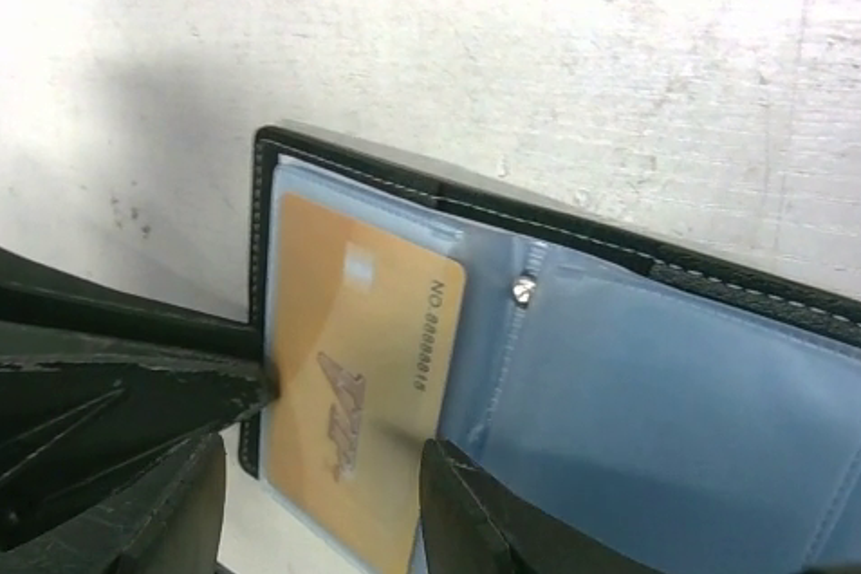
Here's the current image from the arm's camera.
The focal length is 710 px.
**Question:** Which side is the card holder at (730, 444) on compared to the tan credit card in the image, right or left?
1: left 2: right
**Answer:** 2

**Question:** Which way in the image, up or down, should the robot move the card holder at (730, 444) to put it at the tan credit card?
1: up 2: down
**Answer:** 1

**Question:** Along the gripper's pointing axis, does a displacement of 0.06m leave the fingertips short of the plane level with the tan credit card?
1: No 2: Yes
**Answer:** 1

